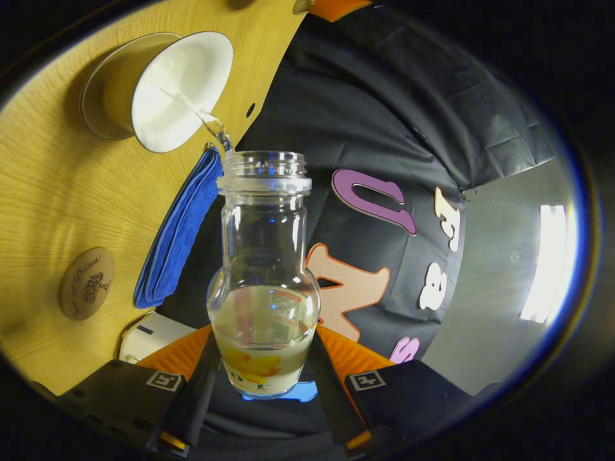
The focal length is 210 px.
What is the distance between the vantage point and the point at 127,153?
13.0 cm

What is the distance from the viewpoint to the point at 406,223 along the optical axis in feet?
2.329

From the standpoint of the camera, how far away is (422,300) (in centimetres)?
74.2

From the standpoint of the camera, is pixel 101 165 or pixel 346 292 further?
pixel 346 292

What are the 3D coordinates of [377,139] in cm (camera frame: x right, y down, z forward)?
(31.5, -43.5, 75.6)

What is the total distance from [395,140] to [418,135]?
19.8 cm

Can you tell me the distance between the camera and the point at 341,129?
0.689 metres

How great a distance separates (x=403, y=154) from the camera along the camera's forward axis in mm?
822

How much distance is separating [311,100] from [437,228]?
2.714 feet

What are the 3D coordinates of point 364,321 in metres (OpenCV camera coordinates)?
(0.199, 0.324, 0.582)

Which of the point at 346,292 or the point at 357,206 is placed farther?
the point at 357,206

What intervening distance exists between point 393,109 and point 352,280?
0.879 meters

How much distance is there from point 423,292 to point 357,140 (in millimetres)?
760

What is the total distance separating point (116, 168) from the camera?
0.123 m

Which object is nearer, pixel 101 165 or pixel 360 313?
pixel 101 165

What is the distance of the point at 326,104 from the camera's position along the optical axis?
662 millimetres

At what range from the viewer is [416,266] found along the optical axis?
729 millimetres
